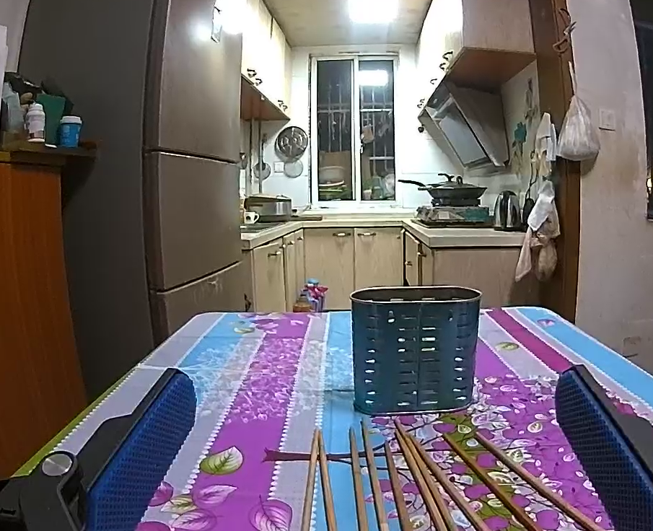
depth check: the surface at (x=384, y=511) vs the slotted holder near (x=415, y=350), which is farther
The slotted holder near (x=415, y=350).
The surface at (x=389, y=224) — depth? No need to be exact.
About 3.3m.
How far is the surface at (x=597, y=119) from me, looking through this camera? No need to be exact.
About 1.5m.
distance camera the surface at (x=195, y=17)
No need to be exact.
About 1.1m.
